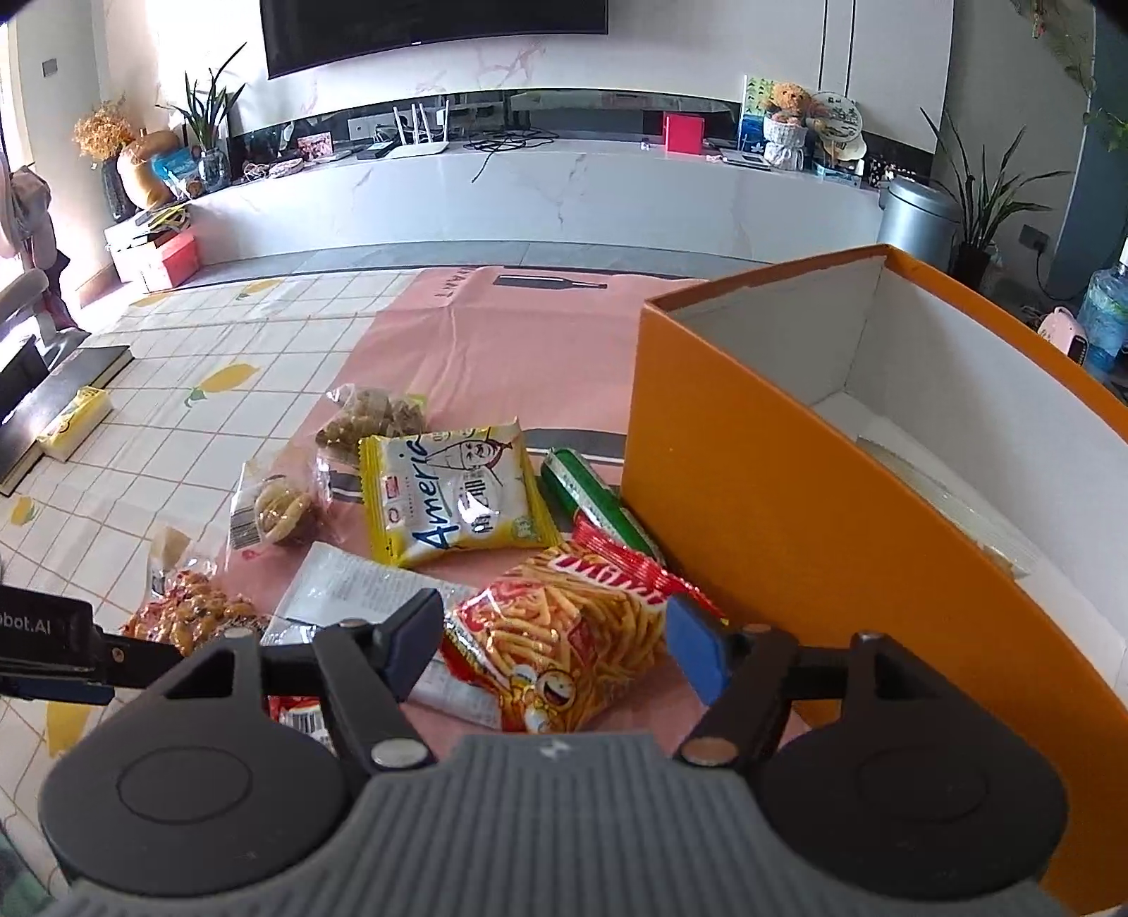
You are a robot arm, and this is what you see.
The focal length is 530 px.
A grasp on the yellow packet seen at (452,494) requires a jaw opening of about 0.06 m.
The distance of the yellow packet seen at (452,494) from the red Mimi stick-snack bag seen at (572,635) is about 0.11 m.
Along its longest axis, the yellow packet seen at (452,494) measures 0.08 m.
Along the camera's viewing axis, the yellow packet seen at (452,494) is 0.24 m out.
The depth of the orange box seen at (832,537) is 0.14 m.
